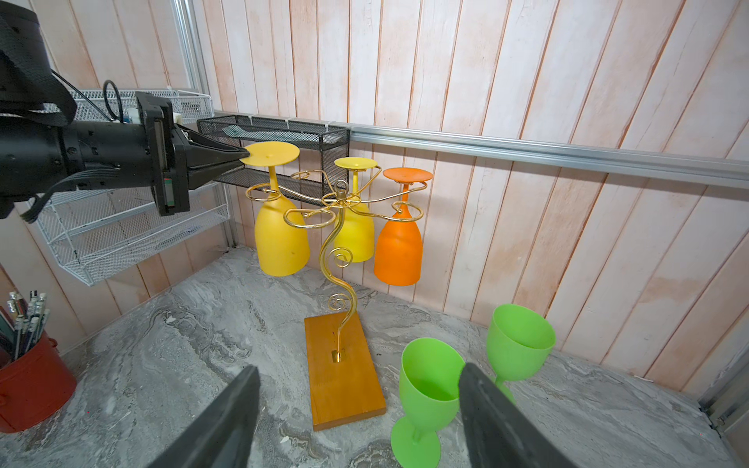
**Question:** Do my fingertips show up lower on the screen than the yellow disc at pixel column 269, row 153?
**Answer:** yes

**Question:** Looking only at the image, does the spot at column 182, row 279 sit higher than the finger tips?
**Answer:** yes

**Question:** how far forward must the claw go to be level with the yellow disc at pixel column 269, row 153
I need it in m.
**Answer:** 0.273 m

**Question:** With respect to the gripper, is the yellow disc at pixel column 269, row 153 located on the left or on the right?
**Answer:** left

